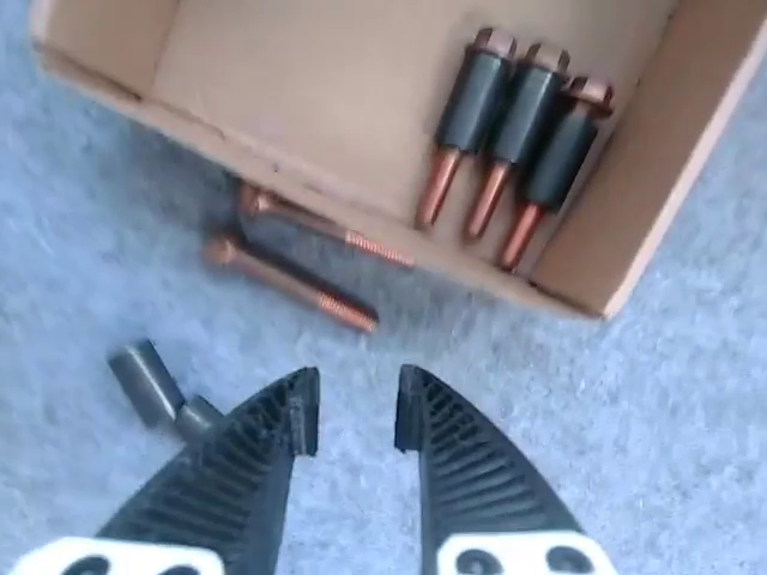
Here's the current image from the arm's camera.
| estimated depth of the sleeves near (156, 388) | 22.3 cm. |
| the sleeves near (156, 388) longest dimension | 3.7 cm. |
